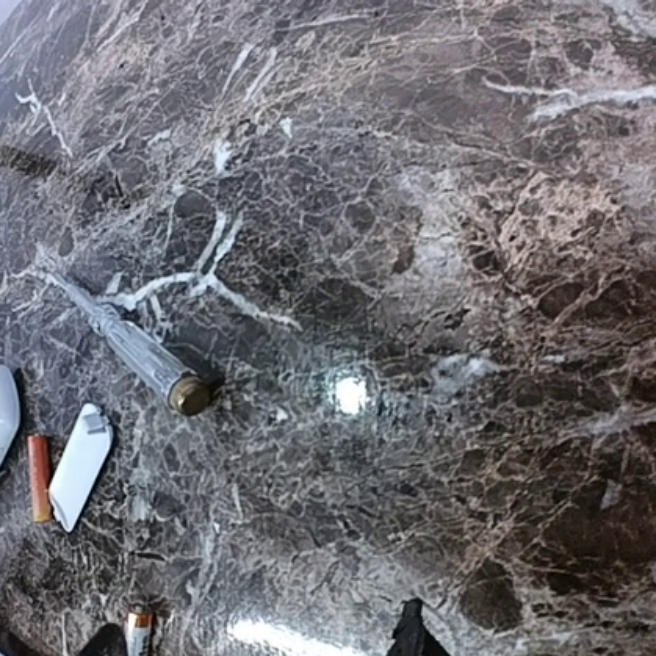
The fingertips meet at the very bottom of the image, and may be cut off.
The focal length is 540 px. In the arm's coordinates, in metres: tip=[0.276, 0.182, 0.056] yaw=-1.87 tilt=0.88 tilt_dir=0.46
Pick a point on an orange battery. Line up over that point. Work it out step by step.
Orange battery: at (38, 442)
Where the gripper would land: (380, 595)
Gap right in the picture ≈ -0.179 m
Gap up in the picture ≈ 0.044 m
Picture right, in the arm's axes = (cos(yaw), sin(yaw)) = (cos(-1.87), sin(-1.87)) = (-0.295, -0.956)
Picture up, in the arm's axes = (-sin(yaw), cos(yaw)) = (0.956, -0.295)
Move = gap right · picture right + gap up · picture up = -0.179 · (-0.295, -0.956) + 0.044 · (0.956, -0.295) = (0.095, 0.158) m
Target = tip + move = (0.276, 0.182) + (0.095, 0.158) = (0.371, 0.340) m
Length of the move = √(0.095² + 0.158²) = 0.184 m
Already lined up (within 0.02 m)? 0.184 ≥ 0.02, so no
